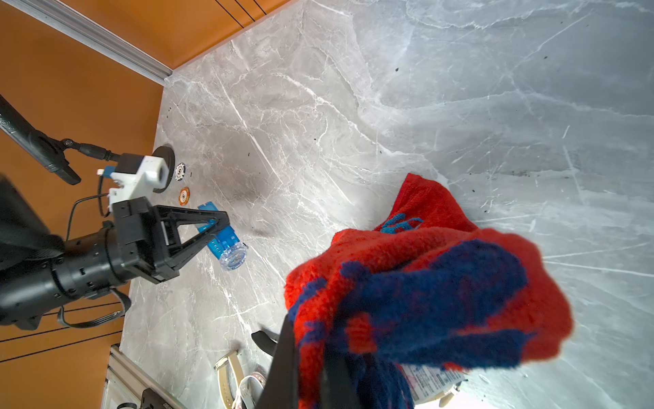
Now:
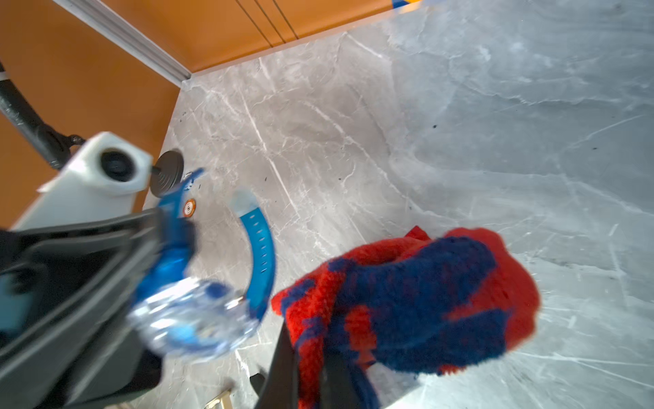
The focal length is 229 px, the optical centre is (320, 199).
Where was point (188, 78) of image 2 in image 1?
[169, 74]
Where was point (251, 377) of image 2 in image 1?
[253, 334]
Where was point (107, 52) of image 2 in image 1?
[88, 59]
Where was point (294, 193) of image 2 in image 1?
[275, 161]
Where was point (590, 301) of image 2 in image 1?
[547, 203]
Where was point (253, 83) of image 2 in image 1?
[229, 66]
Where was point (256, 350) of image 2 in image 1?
[256, 311]
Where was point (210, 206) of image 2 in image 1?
[202, 190]
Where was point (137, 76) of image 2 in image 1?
[120, 80]
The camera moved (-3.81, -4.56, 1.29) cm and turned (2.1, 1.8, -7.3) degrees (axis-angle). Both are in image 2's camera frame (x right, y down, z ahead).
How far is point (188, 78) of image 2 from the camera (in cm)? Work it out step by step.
Match in image 1: (169, 74)
Lens distortion: small, but non-square pixels can throw off triangulation
Depth ≈ 68.1 cm
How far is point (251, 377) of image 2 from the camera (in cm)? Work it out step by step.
Match in image 1: (253, 334)
Lens distortion: small, but non-square pixels can throw off triangulation
Depth ≈ 32.5 cm
